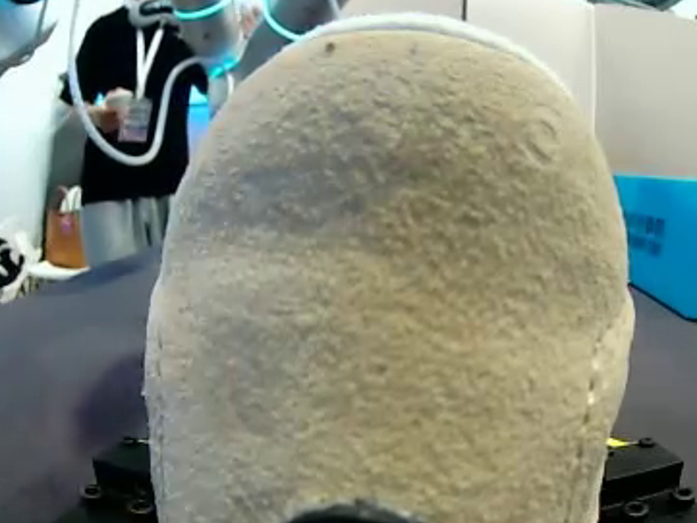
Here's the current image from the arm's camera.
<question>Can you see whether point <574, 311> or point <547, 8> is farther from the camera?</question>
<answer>point <547, 8></answer>
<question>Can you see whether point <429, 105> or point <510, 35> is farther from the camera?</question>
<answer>point <510, 35></answer>
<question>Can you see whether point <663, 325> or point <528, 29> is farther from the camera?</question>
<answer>point <528, 29></answer>
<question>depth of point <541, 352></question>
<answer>0.048 metres</answer>
